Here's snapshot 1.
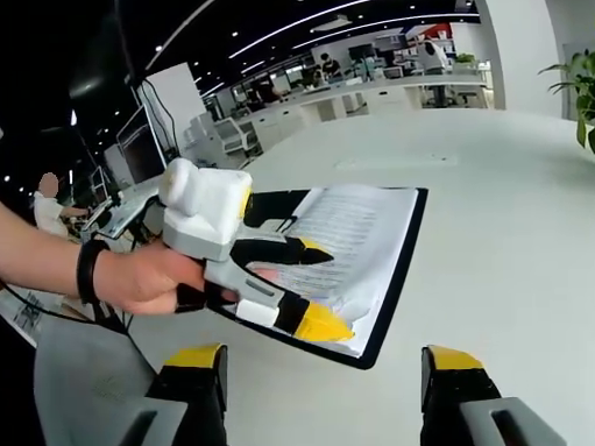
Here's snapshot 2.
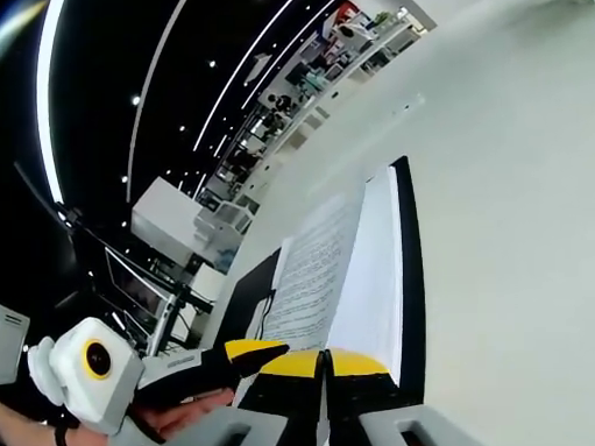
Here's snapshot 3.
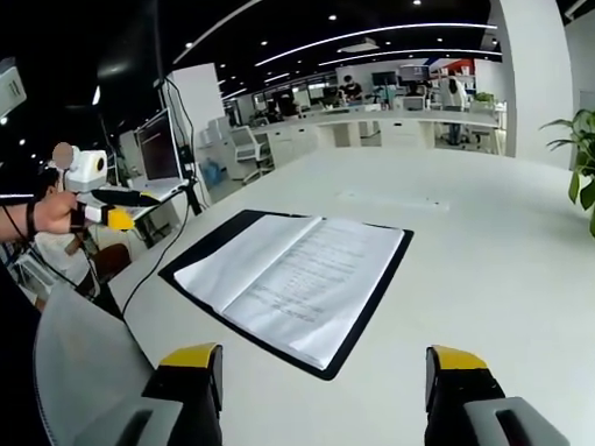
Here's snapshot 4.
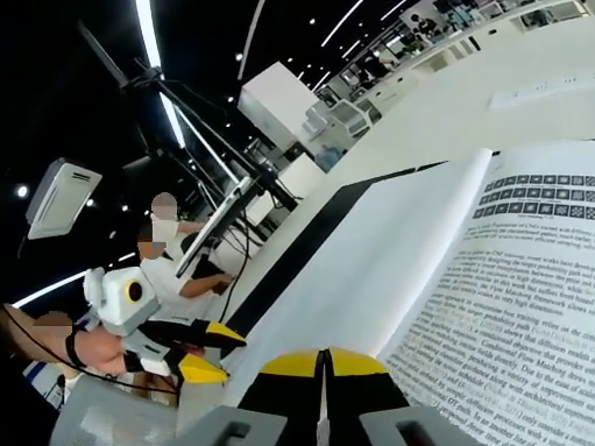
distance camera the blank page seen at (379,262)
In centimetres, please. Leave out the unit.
16.8
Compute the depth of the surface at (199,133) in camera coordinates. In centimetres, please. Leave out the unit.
47.0
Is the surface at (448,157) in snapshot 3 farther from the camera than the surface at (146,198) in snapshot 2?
no
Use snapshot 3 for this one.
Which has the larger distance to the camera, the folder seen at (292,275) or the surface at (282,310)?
folder seen at (292,275)
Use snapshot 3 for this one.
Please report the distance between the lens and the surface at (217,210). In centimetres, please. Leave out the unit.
79.1
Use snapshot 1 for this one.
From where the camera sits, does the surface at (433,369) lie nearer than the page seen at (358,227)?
yes
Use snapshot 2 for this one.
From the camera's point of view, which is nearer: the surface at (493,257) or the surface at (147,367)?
surface at (493,257)
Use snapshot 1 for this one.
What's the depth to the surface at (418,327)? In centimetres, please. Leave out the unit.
19.7
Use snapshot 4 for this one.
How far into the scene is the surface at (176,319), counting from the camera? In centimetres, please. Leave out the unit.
25.7
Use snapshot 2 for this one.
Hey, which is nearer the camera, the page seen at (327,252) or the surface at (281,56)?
page seen at (327,252)
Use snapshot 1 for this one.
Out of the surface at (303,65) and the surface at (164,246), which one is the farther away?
surface at (303,65)
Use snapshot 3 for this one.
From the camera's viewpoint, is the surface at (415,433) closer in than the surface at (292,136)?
yes
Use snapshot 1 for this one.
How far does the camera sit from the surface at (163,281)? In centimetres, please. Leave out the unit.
18.4
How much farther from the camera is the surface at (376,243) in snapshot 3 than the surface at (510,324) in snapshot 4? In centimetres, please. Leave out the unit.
35.4
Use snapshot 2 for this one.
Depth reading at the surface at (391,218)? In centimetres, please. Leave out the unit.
20.9
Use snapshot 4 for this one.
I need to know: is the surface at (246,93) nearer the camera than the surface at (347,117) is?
no
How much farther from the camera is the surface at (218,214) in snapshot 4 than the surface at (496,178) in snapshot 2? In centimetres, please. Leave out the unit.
35.6
